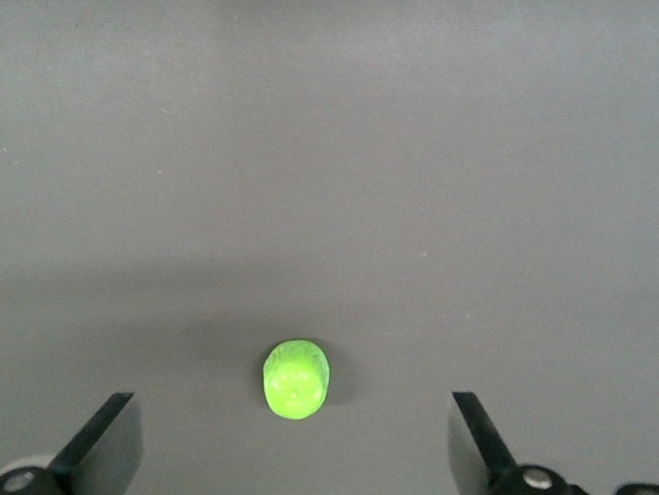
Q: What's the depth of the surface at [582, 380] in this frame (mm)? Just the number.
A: 614
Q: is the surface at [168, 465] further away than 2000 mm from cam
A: no
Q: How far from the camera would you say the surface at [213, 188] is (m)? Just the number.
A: 0.552
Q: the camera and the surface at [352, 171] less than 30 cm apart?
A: no
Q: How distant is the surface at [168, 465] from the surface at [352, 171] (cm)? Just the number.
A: 41.5
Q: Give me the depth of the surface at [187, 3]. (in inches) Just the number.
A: 20.0
